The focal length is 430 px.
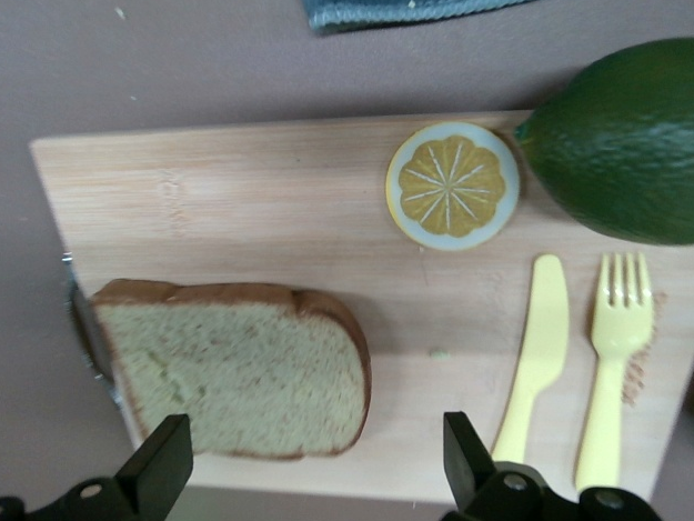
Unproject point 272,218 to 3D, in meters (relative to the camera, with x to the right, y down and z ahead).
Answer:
(-0.037, -0.021, 0.213)

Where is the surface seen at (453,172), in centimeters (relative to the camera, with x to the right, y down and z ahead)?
(4.7, -3.9, 19.0)

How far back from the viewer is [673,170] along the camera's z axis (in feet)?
0.415

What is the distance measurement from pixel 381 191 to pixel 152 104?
0.117 metres

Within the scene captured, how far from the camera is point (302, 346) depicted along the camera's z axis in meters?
0.221

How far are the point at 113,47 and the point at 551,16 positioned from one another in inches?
7.52

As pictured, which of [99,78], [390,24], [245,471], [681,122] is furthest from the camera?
[245,471]

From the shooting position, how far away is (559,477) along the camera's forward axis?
0.844 feet

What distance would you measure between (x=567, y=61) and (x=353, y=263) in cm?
12.9

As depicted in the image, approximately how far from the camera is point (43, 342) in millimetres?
272

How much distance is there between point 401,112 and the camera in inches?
7.64

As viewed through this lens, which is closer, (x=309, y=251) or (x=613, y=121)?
(x=613, y=121)

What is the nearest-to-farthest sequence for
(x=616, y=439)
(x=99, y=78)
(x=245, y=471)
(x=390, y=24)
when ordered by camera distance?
(x=390, y=24), (x=99, y=78), (x=616, y=439), (x=245, y=471)

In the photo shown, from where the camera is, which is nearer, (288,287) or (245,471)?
(288,287)

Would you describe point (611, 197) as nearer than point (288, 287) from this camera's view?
Yes

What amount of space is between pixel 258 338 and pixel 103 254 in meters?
0.098

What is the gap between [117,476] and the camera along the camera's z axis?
0.114 m

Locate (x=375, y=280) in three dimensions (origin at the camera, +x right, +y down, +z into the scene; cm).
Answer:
(1.5, 1.0, 22.0)

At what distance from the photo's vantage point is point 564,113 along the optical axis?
0.139 metres

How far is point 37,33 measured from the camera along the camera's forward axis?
0.645 ft

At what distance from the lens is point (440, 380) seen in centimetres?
24.1

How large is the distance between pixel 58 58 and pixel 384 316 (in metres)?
0.201

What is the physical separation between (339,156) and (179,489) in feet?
0.475
